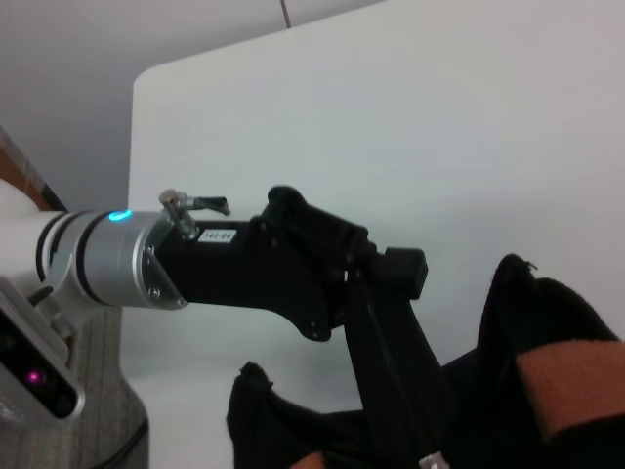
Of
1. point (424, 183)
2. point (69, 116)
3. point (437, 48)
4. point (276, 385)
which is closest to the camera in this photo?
point (276, 385)

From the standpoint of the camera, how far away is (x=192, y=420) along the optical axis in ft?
1.272

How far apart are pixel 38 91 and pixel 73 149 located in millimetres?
96

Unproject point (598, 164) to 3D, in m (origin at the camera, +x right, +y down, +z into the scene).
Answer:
(0.215, -0.055, 0.460)

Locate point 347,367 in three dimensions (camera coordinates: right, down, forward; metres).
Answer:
(0.019, 0.087, 0.391)

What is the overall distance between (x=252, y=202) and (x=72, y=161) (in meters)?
0.421

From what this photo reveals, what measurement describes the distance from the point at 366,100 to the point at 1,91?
18.05 inches

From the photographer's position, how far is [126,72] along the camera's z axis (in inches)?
28.40

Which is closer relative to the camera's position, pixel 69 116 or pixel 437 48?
pixel 437 48

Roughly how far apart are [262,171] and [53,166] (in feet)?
1.400

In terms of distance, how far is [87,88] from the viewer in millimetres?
732

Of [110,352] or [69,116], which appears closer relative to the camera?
[69,116]

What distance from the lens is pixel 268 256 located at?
0.273 m

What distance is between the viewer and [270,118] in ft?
1.895

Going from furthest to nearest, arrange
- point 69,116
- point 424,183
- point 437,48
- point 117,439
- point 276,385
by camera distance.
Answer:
point 117,439, point 69,116, point 437,48, point 424,183, point 276,385

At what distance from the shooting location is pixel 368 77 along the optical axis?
59.0 centimetres

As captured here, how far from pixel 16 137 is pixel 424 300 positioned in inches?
24.22

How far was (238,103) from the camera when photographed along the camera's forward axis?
60.5 centimetres

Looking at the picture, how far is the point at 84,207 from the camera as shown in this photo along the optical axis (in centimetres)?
88.1

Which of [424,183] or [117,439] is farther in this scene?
[117,439]

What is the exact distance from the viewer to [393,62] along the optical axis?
0.597 metres

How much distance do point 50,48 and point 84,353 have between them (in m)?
0.900

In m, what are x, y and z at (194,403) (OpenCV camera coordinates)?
(-0.083, 0.111, 0.396)
